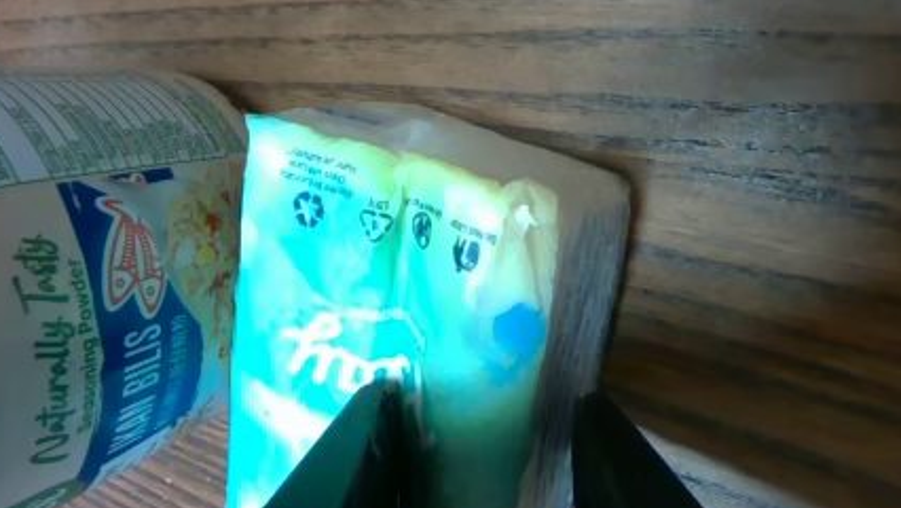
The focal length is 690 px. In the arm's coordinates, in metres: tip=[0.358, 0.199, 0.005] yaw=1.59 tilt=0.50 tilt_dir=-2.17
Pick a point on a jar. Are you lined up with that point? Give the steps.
Jar: pixel (39, 185)
Where the gripper would land: (504, 424)
Gap right in the picture ≈ -0.048 m
Gap up in the picture ≈ 0.035 m
Picture right, in the arm's axes = (cos(yaw), sin(yaw)) = (cos(1.59), sin(1.59)) = (-0.019, 1.000)
Picture up, in the arm's axes = (-sin(yaw), cos(yaw)) = (-1.000, -0.019)
Move = gap right × picture right + gap up × picture up = -0.048 × (-0.019, 1.000) + 0.035 × (-1.000, -0.019) = (-0.034, -0.049) m
Goal = tip + move = (0.358, 0.199) + (-0.034, -0.049) = (0.324, 0.150) m
Distance to move = √((-0.034)² + (-0.049)²) = 0.060 m
Lined up (within 0.02 m)? 0.060 ≥ 0.02, so no
